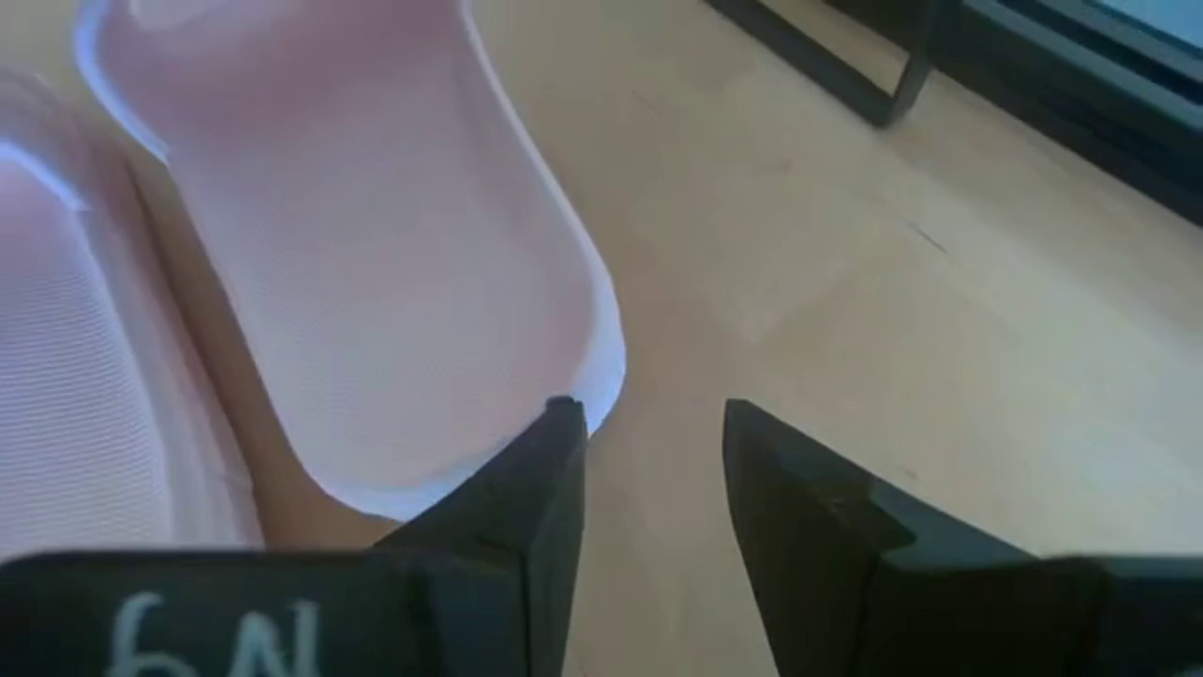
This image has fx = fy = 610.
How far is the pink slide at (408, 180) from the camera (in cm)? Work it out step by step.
Actual span ≈ 9.0 cm
Endpoints: (221, 277), (520, 123)
Span in pixels = sqrt((520 - 221)^2 + (277 - 123)^2) = 336 px
Distance = focal length * actual span / span in pixels = 610 * 9.0 / 336 = 16.3 cm
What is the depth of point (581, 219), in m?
0.169
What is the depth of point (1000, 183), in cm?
15.7
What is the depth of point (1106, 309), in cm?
14.0
